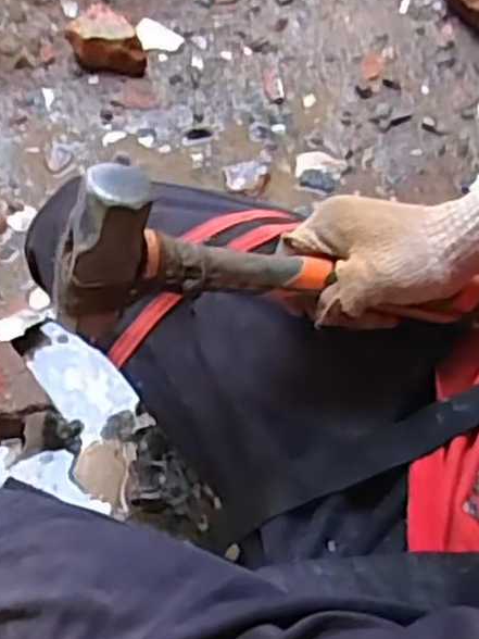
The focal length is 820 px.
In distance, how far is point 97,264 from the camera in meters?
0.455

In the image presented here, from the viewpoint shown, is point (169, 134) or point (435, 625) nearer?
point (435, 625)

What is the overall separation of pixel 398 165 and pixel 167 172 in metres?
0.264

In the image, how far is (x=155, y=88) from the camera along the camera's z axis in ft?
3.375

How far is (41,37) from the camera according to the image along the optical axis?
40.97 inches

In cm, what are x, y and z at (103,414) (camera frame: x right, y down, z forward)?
(-14.0, 9.8, 83.5)

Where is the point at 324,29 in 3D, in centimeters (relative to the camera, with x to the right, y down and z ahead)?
(10.3, -35.9, 108.4)

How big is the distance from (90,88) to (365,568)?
73.8 cm

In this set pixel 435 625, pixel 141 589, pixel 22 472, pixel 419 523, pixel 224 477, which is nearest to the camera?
pixel 435 625

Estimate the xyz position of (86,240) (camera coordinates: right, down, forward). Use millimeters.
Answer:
(-84, -42, 449)

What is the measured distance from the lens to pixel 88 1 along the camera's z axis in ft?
3.465

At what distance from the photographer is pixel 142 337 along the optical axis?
587mm

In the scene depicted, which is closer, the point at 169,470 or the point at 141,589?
the point at 141,589

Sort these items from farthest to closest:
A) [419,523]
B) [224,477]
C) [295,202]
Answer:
1. [295,202]
2. [224,477]
3. [419,523]

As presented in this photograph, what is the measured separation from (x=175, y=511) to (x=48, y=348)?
0.229m

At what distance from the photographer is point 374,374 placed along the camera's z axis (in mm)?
576

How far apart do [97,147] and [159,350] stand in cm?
46.1

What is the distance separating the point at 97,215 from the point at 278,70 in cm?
67.3

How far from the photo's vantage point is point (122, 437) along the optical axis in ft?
2.638

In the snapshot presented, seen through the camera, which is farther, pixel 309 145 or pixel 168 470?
pixel 309 145

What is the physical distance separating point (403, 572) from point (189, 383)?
7.79 inches

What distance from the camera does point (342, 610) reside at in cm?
31.2

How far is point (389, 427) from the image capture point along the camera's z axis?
535 mm
